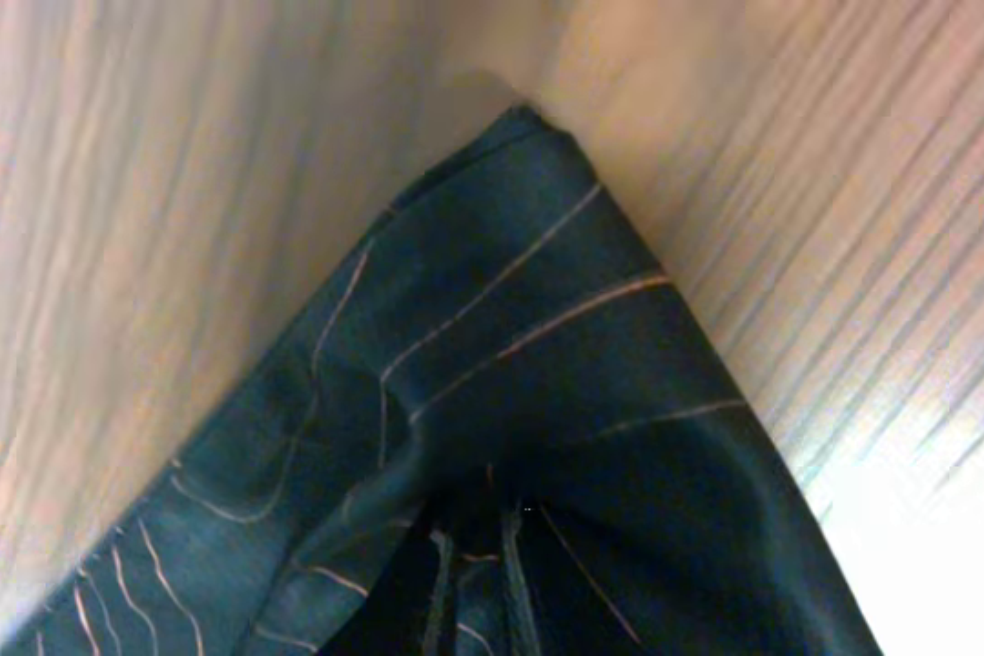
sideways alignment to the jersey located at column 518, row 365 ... right 0.6cm
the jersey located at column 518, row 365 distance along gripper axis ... 1.0cm
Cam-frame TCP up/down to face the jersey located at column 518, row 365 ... up
